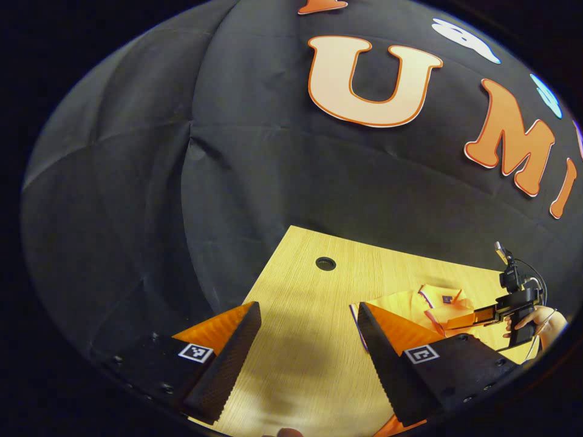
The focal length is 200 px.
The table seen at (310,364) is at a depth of 25.4 cm.
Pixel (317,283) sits 45.2 cm from the camera.
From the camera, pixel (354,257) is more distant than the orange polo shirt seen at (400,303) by 16.9 cm.
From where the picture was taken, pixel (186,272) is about 57.4 cm away.
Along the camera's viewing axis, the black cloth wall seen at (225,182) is 52.4 cm out.
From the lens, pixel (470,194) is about 37.0 cm away.
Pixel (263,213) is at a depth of 58.8 cm.
